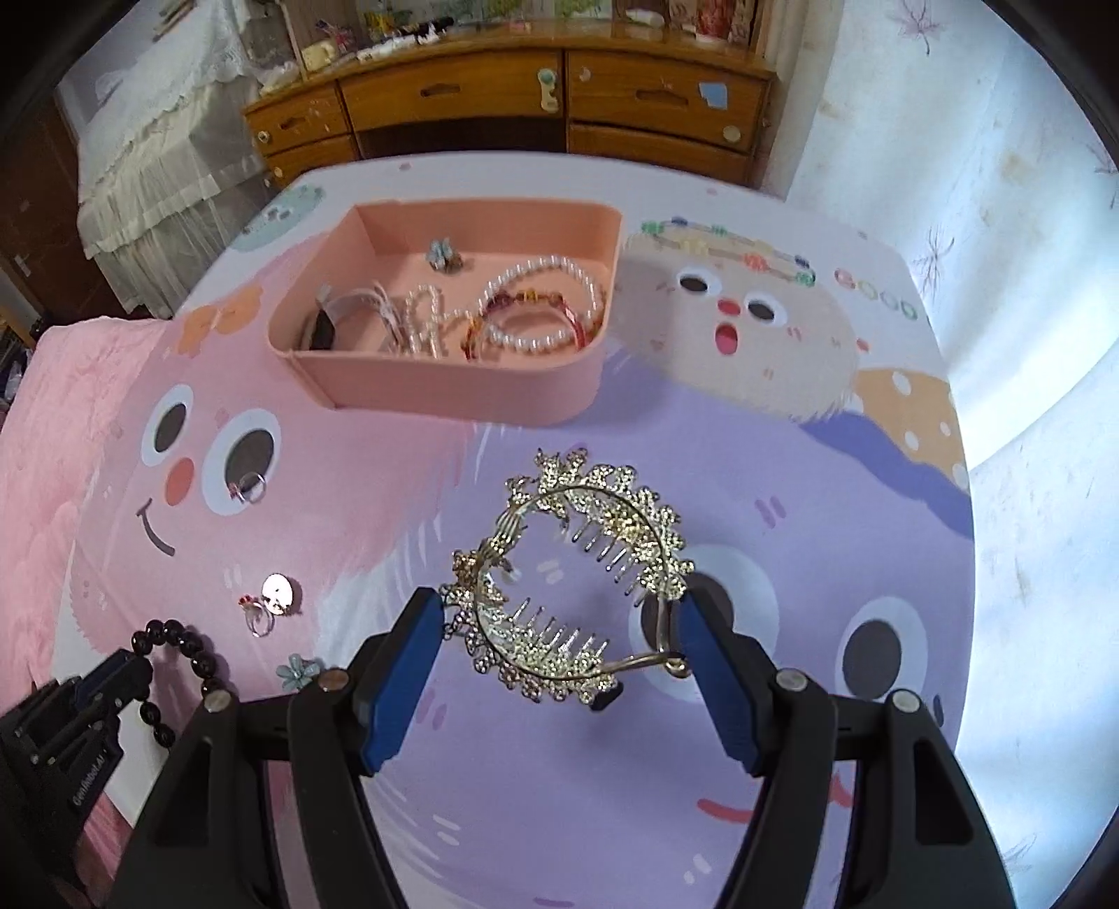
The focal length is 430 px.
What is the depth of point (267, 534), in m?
0.186
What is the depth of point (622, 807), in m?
0.138
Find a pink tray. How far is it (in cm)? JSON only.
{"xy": [382, 241], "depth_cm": 24.3}
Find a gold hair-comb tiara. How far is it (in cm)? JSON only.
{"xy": [545, 661], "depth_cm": 11.7}
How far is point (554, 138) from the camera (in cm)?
62.2
